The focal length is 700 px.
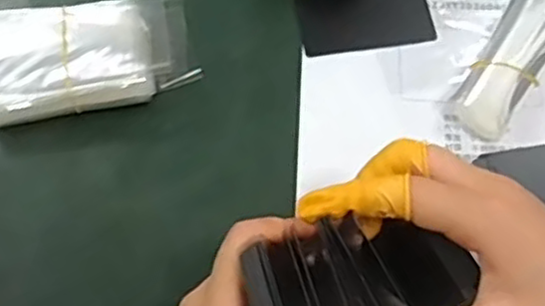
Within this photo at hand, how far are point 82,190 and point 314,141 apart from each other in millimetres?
137

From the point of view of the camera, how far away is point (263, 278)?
0.990 ft

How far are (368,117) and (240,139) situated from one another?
0.255 feet

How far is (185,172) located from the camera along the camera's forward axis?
1.330ft

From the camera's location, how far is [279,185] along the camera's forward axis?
1.321ft

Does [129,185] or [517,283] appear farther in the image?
[129,185]

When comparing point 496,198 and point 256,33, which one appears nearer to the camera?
point 496,198

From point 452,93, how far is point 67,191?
0.769 feet

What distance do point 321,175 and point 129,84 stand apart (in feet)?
0.404

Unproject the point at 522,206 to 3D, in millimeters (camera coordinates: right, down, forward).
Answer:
(107, 23, 300)

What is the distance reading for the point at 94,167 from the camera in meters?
0.402

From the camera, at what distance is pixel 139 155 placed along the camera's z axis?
0.407 metres

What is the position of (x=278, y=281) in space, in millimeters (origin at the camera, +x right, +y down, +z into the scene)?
(3, 55, 300)

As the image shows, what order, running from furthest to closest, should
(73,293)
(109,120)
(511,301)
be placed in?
(109,120) > (73,293) > (511,301)

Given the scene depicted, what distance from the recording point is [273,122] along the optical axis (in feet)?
1.384

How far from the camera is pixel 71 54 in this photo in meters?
0.405

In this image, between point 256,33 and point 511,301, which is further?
point 256,33

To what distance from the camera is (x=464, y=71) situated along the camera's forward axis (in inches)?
16.78

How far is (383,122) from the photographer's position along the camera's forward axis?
41.7 centimetres

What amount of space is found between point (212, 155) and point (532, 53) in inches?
7.70

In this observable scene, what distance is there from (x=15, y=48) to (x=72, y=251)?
12.5 centimetres

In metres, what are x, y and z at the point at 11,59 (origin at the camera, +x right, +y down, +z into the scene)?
(-0.152, -0.054, 0.405)

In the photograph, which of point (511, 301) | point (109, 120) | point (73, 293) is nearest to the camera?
point (511, 301)
